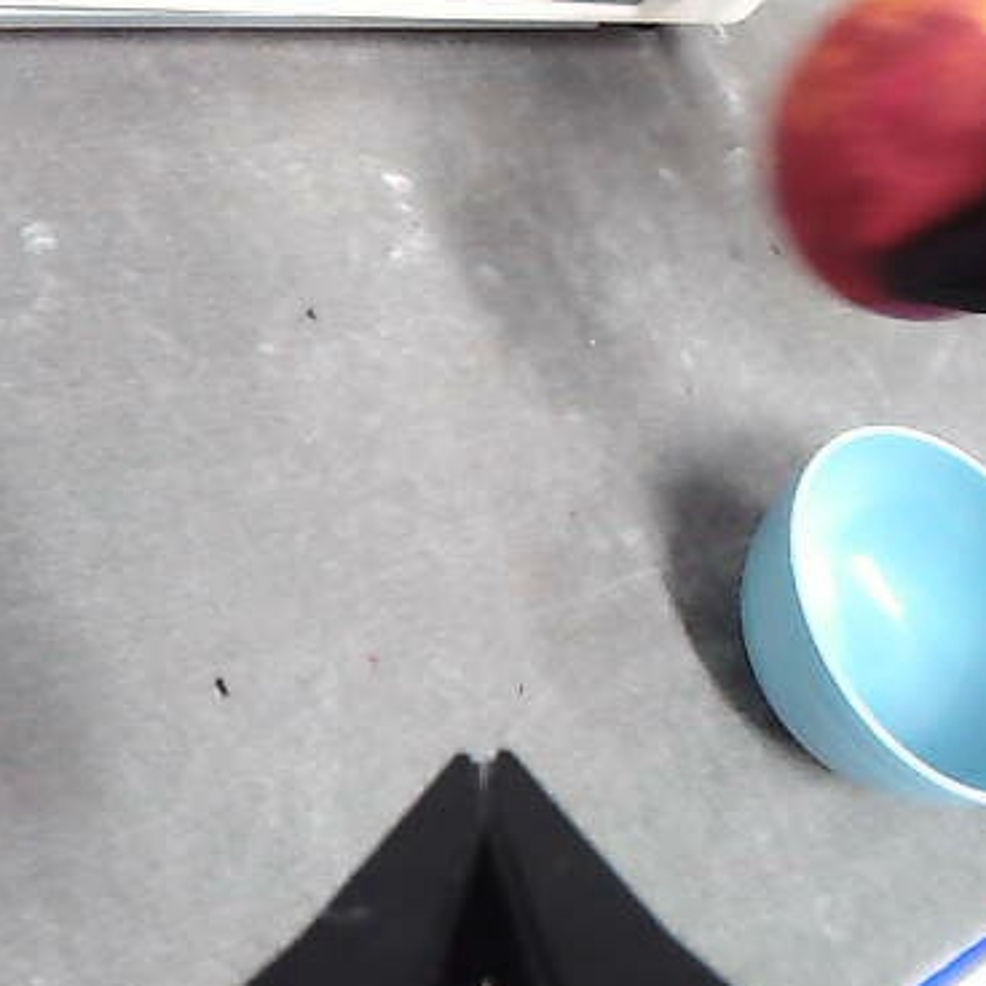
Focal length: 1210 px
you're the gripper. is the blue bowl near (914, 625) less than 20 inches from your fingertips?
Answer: Yes
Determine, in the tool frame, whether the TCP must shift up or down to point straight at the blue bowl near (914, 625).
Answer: Down
